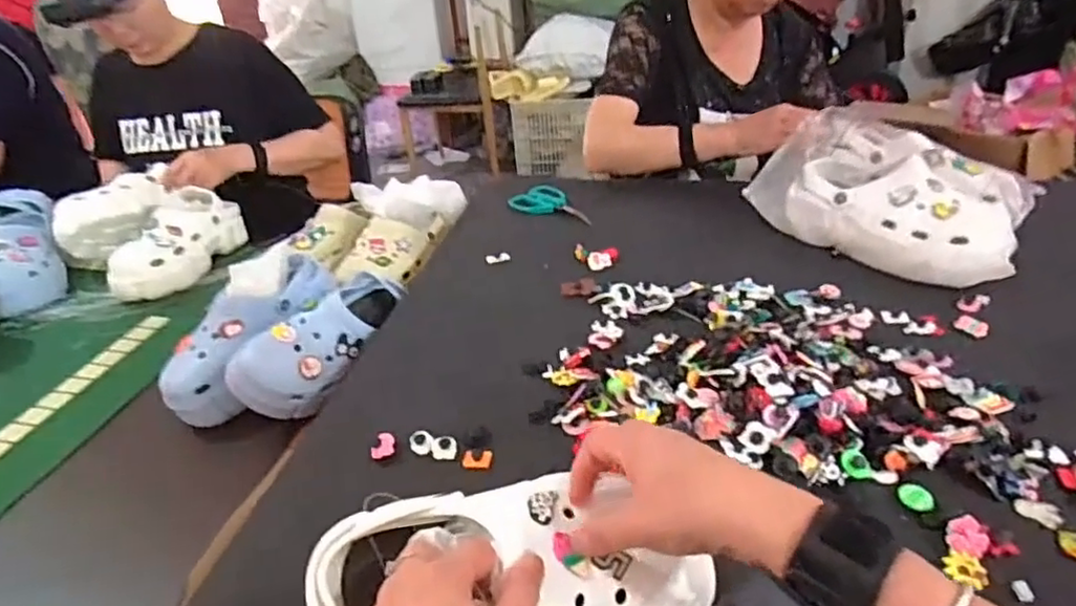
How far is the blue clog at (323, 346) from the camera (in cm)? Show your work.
Endpoints: (362, 273), (257, 414)
True size: about 21.5 cm
Size in the image = sqrt((362 - 257)^2 + (414 - 273)^2) = 176 px
Focal length: about 660 px
Distance = focal length * true size / size in the image = 660 * 21.5 / 176 = 80.6 cm
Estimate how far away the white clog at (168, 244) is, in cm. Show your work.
Endpoints: (114, 295), (232, 202)
True size: about 25.7 cm
Size in the image = sqrt((232 - 114)^2 + (295 - 202)^2) = 150 px
Distance = focal length * true size / size in the image = 660 * 25.7 / 150 = 113.1 cm
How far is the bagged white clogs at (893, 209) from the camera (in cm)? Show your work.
Endpoints: (755, 175), (1014, 272)
True size: about 35.1 cm
Size in the image = sqrt((1014 - 755)^2 + (272 - 175)^2) = 277 px
Distance = focal length * true size / size in the image = 660 * 35.1 / 277 = 83.6 cm
